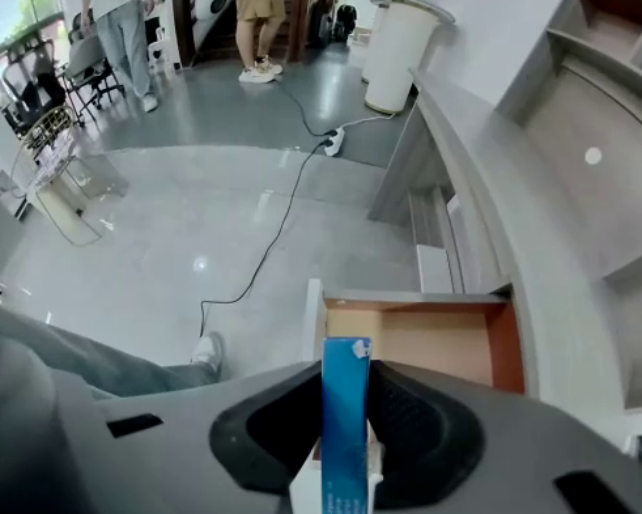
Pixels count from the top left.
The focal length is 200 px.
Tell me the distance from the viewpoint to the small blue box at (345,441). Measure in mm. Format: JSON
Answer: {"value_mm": 71}
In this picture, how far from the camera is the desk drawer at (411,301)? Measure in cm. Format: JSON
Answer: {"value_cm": 21.7}
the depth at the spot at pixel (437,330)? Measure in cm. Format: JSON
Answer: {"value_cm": 23.8}
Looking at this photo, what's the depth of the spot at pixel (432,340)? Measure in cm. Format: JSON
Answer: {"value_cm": 23.4}
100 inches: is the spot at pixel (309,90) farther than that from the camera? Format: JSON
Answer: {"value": false}
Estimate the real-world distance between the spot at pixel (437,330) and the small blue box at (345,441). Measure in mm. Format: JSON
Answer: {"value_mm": 227}
